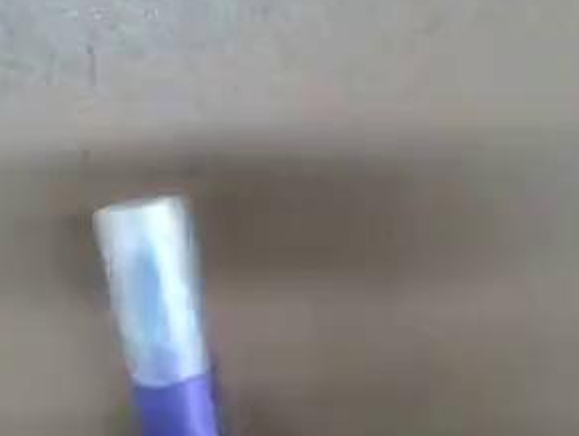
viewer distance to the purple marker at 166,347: 5.8 in
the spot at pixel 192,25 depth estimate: 5.9 in
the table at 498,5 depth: 6.1 in
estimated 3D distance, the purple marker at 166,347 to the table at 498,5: 3.6 in
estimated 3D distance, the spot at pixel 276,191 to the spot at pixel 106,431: 2.4 in
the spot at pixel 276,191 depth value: 6.1 in
